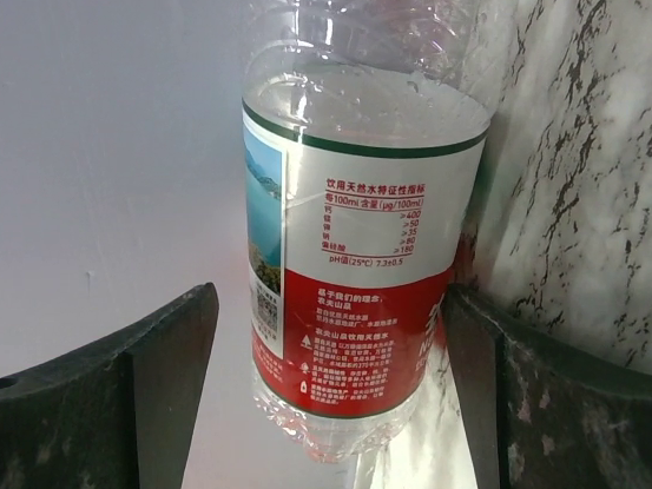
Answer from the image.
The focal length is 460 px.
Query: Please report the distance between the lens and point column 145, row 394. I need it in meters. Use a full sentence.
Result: The estimated depth of point column 145, row 394 from the camera is 0.100m.
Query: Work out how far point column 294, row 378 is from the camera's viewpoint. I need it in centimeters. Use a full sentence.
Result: Looking through the camera, point column 294, row 378 is about 13.3cm away.
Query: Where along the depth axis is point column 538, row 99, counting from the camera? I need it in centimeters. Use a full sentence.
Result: The range from the camera to point column 538, row 99 is 10.2cm.
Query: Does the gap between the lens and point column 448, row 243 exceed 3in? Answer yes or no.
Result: Yes.
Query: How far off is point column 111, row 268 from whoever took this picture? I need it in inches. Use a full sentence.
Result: From the viewpoint of this photo, point column 111, row 268 is 6.6in away.
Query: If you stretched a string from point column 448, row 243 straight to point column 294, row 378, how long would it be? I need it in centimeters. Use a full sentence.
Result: Point column 448, row 243 and point column 294, row 378 sit about 5.8cm from each other.
